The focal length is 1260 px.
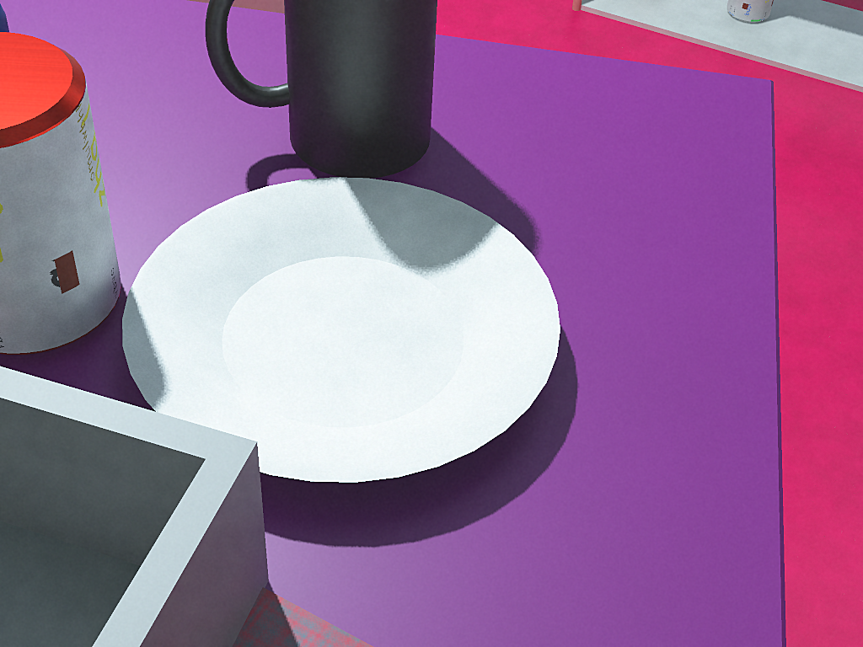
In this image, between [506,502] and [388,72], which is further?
[388,72]

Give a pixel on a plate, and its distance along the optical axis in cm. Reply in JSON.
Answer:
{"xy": [343, 327], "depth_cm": 52.5}

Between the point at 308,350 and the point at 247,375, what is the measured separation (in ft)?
0.090

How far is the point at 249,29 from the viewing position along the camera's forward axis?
695mm

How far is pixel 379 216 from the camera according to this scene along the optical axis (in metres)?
0.565

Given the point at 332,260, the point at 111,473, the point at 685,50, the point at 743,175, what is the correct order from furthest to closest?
1. the point at 685,50
2. the point at 743,175
3. the point at 332,260
4. the point at 111,473

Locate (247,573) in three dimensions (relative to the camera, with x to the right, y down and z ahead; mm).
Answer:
(-61, 82, 413)

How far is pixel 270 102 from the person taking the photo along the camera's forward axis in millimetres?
601

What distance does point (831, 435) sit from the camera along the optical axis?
160.2 centimetres

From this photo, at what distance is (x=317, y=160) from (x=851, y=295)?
136.1 centimetres

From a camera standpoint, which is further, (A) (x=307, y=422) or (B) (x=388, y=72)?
(B) (x=388, y=72)

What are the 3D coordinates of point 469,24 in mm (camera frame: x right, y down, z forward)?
(68, -543, 2276)

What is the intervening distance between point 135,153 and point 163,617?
31.8cm

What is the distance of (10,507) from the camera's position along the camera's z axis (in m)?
0.440

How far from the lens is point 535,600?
439 mm

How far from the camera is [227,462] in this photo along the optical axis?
15.00 inches

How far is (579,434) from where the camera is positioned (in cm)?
49.4

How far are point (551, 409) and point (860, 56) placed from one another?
1.944 meters
